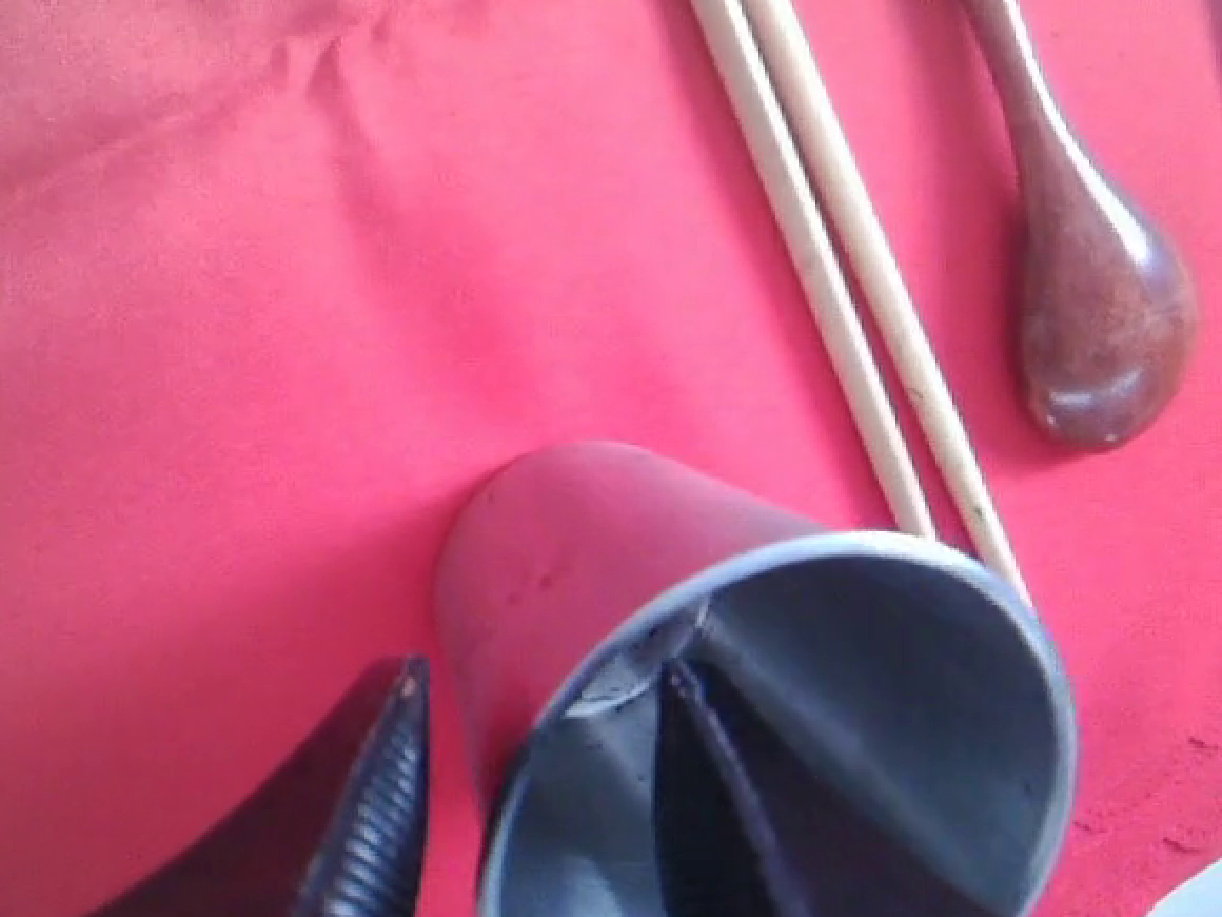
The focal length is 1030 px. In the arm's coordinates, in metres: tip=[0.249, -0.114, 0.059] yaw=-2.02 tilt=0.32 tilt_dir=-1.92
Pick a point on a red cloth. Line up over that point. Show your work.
Red cloth: pixel (241, 275)
Spot straight below the gripper: (479, 602)
Offset right in the image ≈ -0.028 m
Offset up in the image ≈ 0.043 m
Image right, in the arm's axes = (cos(yaw), sin(yaw)) = (cos(-2.02), sin(-2.02)) = (-0.434, -0.901)
Image up, in the arm's axes = (-sin(yaw), cos(yaw)) = (0.901, -0.434)
Move = offset right * image right + offset up * image up = -0.028 * (-0.434, -0.901) + 0.043 * (0.901, -0.434) = (0.051, 0.007) m
New position = tip + move = (0.249, -0.114) + (0.051, 0.007) = (0.300, -0.107) m
Distance to move = sqrt(0.051^2 + 0.007^2) = 0.051 m
Lined up to begin with (within 0.02 m)? 0.051 >= 0.02, so no
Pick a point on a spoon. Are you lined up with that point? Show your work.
Spoon: pixel (1111, 315)
Spot straight below the gripper: (479, 602)
Offset right in the image ≈ 0.135 m
Offset up in the image ≈ 0.029 m
Image right, in the arm's axes = (cos(yaw), sin(yaw)) = (cos(-2.02), sin(-2.02)) = (-0.434, -0.901)
Image up, in the arm's axes = (-sin(yaw), cos(yaw)) = (0.901, -0.434)
Move = offset right * image right + offset up * image up = 0.135 * (-0.434, -0.901) + 0.029 * (0.901, -0.434) = (-0.032, -0.134) m
New position = tip + move = (0.249, -0.114) + (-0.032, -0.134) = (0.217, -0.248) m
Distance to move = sqrt((-0.032)^2 + (-0.134)^2) = 0.138 m
Lined up (within 0.02 m)? 0.138 >= 0.02, so no
